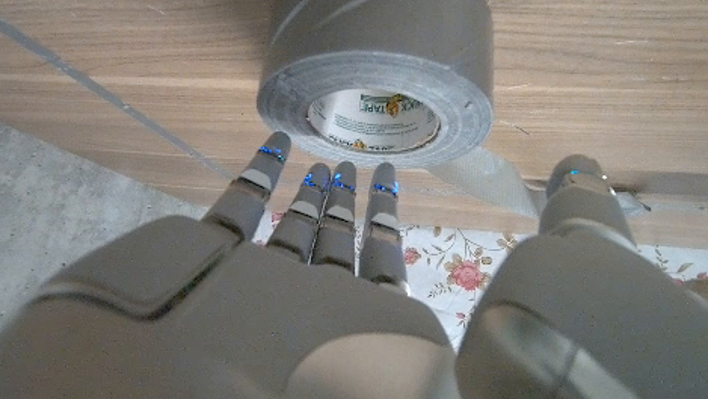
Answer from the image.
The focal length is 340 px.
[INFO] nearest pick (the point at (82, 176), the point at (483, 254)): the point at (82, 176)
[INFO] nearer of the point at (129, 5) and the point at (677, 269): the point at (129, 5)
[INFO] foreground pick, the point at (669, 206) vs the point at (64, 163): the point at (669, 206)
